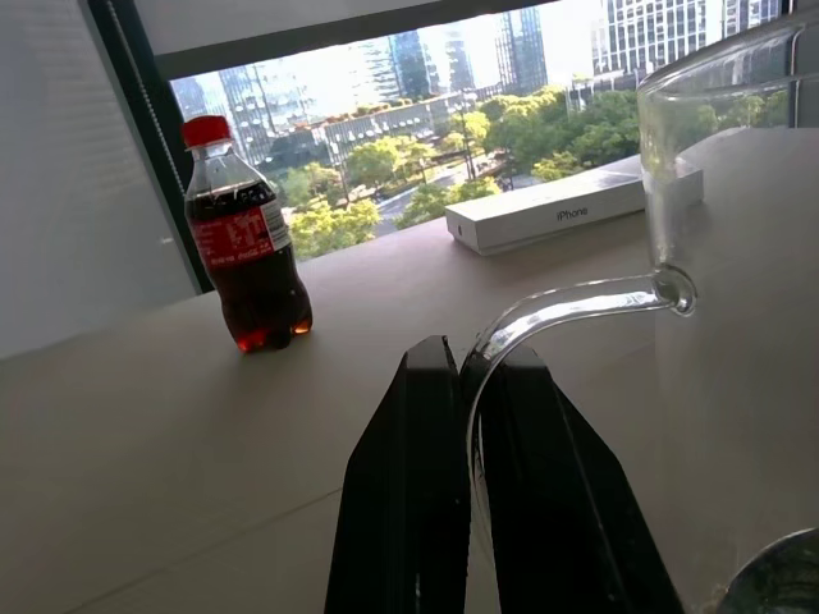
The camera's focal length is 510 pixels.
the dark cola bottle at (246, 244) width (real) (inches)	2.2
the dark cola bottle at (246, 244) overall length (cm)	15.6
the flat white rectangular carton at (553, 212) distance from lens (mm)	437
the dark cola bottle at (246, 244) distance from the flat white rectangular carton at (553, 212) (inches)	10.2
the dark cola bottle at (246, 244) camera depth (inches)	12.3
